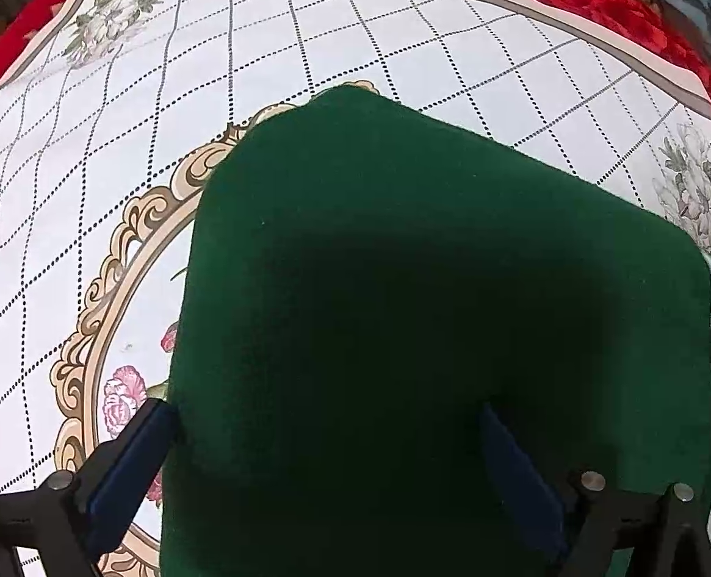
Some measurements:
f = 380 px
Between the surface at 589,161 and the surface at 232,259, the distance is 24.5 cm.
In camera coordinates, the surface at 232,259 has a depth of 11.4 cm.
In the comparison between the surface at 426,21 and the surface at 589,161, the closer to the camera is the surface at 589,161.
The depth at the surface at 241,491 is 10.1 cm.
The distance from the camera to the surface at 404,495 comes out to 10.3 cm.
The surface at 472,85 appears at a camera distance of 23.3 cm.
